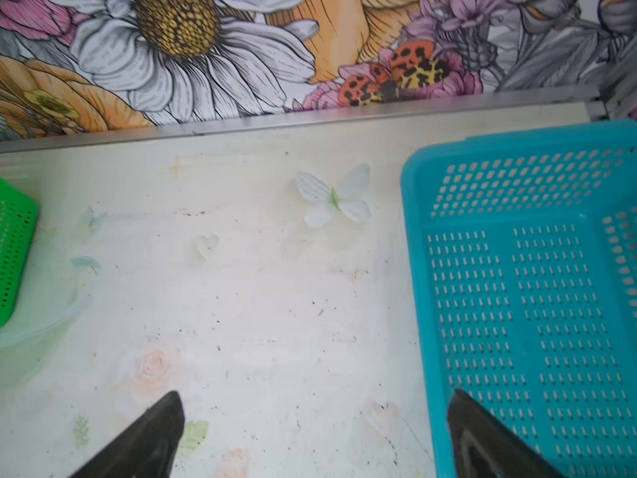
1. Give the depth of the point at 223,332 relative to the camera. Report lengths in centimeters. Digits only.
33.2
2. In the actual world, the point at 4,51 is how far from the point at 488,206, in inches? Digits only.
25.0
